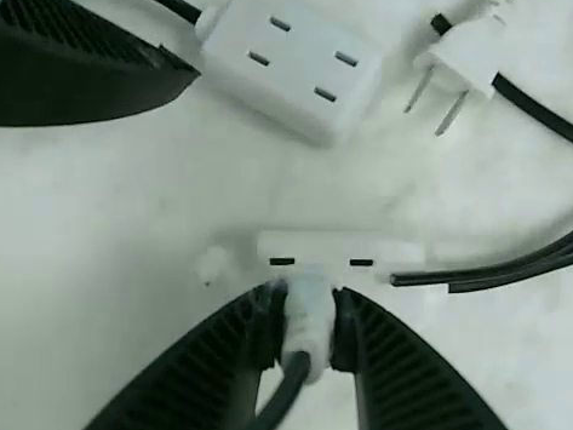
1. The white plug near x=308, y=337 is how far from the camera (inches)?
approximately 4.6 inches
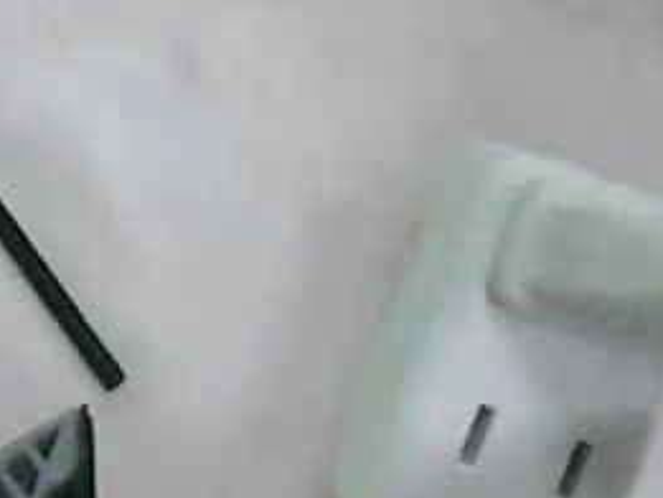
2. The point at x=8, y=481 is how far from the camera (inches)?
approximately 4.1 inches
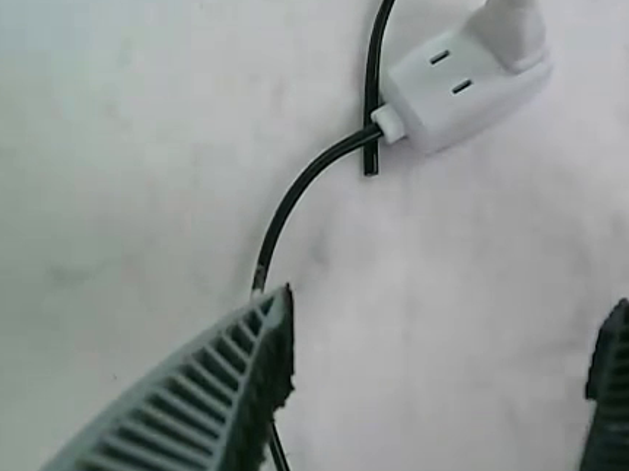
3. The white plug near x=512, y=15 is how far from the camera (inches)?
approximately 6.8 inches
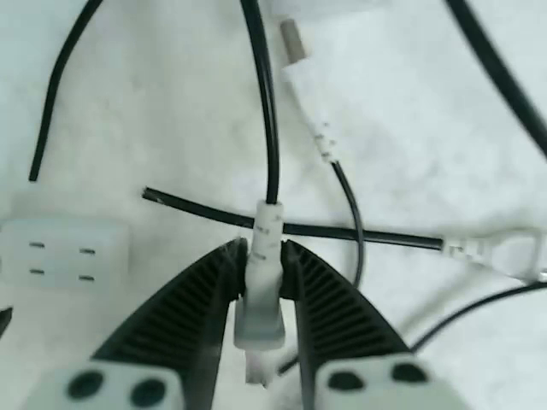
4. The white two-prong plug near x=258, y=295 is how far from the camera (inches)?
approximately 4.9 inches
